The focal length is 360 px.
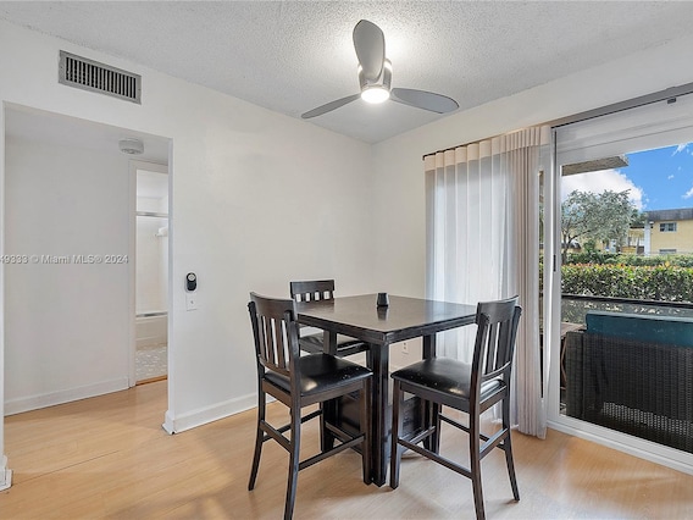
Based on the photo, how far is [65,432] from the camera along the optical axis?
8.67ft

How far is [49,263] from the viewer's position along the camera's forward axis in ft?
10.5

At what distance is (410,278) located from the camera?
3.55m

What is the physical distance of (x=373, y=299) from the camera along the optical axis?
110 inches

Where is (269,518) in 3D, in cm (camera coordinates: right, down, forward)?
(-37, 124, 173)

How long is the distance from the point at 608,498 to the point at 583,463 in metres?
0.33

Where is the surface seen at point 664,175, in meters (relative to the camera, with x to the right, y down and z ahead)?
(1.98, -0.53, 2.12)

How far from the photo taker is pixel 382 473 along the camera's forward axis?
1941 millimetres

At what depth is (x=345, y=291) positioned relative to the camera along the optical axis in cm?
373

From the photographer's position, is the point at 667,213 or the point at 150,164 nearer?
the point at 667,213

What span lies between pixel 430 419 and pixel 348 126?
267cm

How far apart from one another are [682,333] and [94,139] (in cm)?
447

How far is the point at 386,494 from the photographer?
1.87 meters

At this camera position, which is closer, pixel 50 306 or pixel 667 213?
pixel 667 213

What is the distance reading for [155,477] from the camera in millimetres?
2075

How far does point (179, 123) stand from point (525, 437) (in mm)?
3328

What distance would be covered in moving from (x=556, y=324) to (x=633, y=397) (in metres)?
0.62

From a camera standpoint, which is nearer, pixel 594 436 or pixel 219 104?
pixel 594 436

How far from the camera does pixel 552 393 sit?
254cm

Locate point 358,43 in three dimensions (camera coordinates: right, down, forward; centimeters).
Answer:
(6, -104, 171)

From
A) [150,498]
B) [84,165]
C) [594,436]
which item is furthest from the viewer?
[84,165]

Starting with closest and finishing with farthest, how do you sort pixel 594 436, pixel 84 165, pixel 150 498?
1. pixel 150 498
2. pixel 594 436
3. pixel 84 165

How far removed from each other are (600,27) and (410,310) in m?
1.91
